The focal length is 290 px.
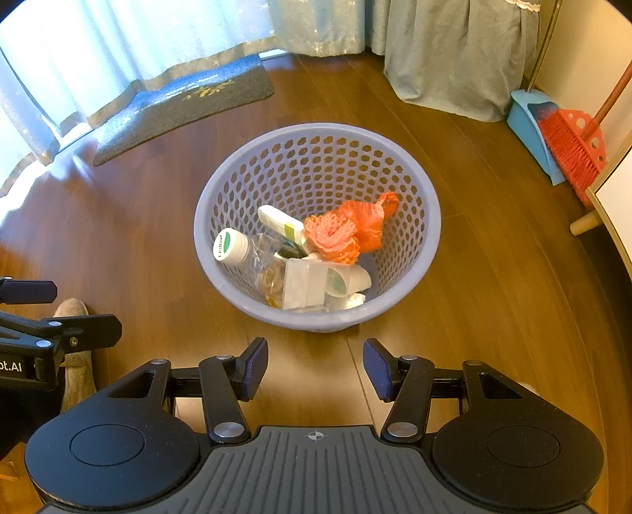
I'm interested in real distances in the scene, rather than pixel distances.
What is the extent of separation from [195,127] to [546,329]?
3.251 ft

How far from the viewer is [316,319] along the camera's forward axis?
23.5 cm

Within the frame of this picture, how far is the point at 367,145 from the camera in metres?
0.337

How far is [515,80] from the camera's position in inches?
21.90

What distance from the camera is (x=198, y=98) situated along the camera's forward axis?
0.794 meters

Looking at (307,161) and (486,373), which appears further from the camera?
(307,161)

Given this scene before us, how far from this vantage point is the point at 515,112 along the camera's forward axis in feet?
1.958

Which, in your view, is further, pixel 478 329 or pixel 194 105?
pixel 194 105

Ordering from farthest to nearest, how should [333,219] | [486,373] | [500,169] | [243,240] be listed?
[500,169] > [333,219] > [243,240] > [486,373]

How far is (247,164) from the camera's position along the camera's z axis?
0.338 meters

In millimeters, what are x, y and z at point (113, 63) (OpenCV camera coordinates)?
(-667, -669, 632)

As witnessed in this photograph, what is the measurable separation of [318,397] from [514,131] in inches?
33.99

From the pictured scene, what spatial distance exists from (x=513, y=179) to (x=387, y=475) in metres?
0.764

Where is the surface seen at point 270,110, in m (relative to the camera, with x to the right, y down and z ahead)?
(-0.114, -0.422, 0.721)

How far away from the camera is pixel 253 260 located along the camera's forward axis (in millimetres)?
295

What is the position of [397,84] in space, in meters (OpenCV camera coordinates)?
(0.255, -0.535, 0.727)

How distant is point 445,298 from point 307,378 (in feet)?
0.893

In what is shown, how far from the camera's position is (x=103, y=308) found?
0.507m

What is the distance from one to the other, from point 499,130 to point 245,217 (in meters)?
0.768

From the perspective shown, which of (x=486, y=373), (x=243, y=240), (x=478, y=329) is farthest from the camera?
(x=478, y=329)

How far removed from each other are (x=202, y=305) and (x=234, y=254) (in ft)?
0.923

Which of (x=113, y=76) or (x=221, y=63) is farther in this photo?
(x=221, y=63)

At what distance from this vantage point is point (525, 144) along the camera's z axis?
2.015 feet
